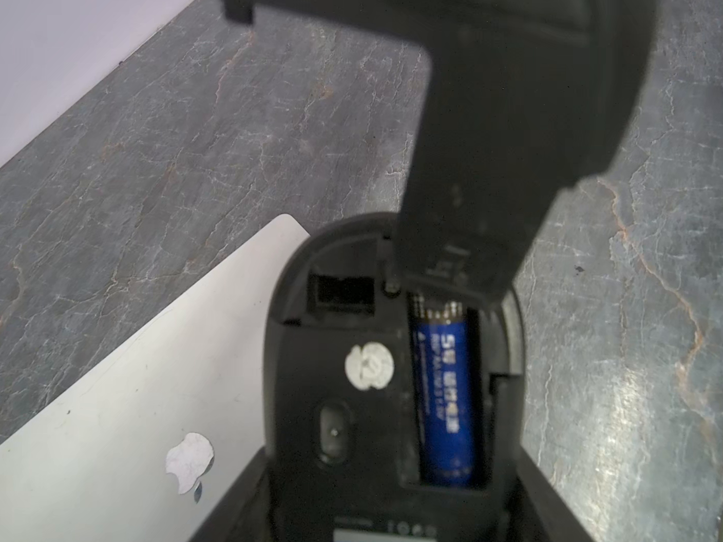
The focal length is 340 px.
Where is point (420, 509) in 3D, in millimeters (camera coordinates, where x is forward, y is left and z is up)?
(69, -12, -45)

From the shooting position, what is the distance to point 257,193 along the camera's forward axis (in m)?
0.336

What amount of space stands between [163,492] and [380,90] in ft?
1.237

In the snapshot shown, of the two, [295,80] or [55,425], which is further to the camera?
[295,80]

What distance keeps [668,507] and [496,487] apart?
20.4 centimetres

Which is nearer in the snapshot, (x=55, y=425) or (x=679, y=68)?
(x=55, y=425)

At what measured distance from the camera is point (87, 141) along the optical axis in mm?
415

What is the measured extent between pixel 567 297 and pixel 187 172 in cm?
36.8

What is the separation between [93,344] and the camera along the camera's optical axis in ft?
0.976

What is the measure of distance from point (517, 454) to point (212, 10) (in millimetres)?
625

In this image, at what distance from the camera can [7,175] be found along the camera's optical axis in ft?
1.352

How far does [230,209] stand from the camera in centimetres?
33.4

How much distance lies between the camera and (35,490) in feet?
0.823

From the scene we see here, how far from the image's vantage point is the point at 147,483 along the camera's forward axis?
23.8cm

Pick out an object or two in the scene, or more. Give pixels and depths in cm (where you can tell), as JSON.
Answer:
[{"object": "dark rectangular pocket", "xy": [341, 296]}, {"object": "blue battery", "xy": [446, 392], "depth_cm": 6.8}, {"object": "thin curved black cover", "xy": [496, 125]}, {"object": "black mouse", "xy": [362, 392], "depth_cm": 6.9}]

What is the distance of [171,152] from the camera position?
1.259ft

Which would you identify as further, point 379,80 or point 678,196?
point 379,80

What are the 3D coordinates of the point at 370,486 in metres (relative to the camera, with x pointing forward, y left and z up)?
(0.070, -0.002, -0.041)
